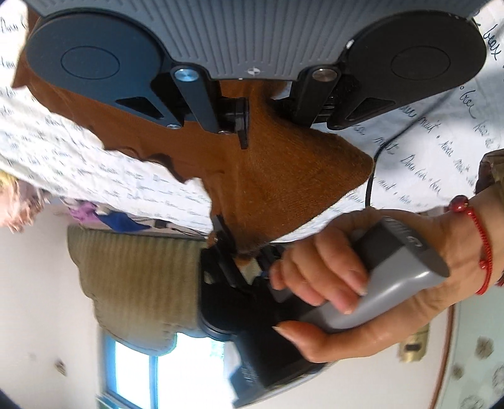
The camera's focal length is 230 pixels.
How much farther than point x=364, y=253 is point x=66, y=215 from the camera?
115.2 cm
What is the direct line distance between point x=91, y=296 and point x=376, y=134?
194.3 cm
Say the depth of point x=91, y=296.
133.7 cm
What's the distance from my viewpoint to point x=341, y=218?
13.6 cm
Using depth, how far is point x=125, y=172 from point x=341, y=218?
44.3 cm
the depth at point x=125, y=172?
43.3 cm
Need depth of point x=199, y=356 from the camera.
108.2 cm
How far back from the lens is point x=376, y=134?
26.7 cm
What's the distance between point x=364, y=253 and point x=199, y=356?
135.3 cm
